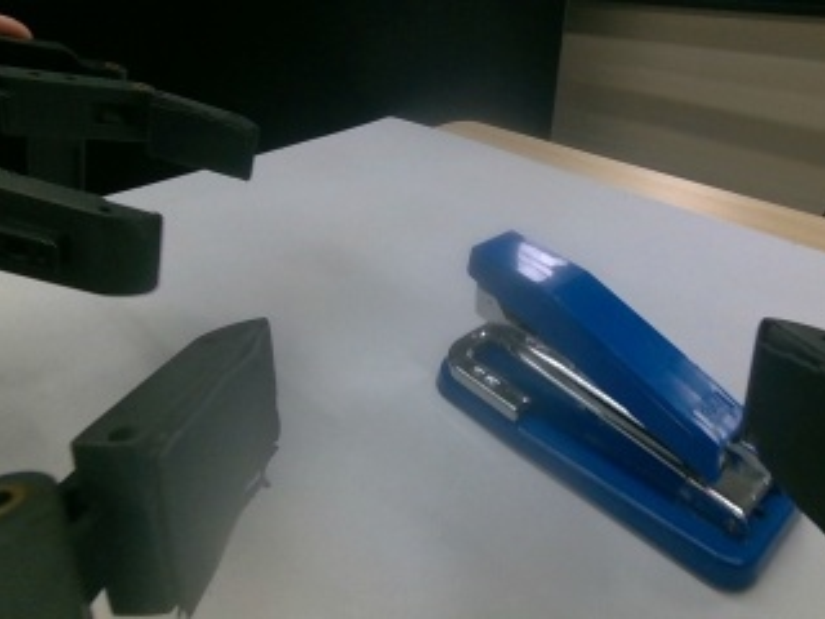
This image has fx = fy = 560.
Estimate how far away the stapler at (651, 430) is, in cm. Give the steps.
Real size ≈ 12.8 cm
Endpoints: (478, 309), (788, 526)
Size in pixels = √((788 − 478)² + (526 − 309)²) = 378 px
Depth = focal length × real size / size in pixels = 560 × 12.8 / 378 = 19.0 cm
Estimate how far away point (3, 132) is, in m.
0.18
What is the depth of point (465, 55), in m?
1.02
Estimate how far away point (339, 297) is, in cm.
29.9
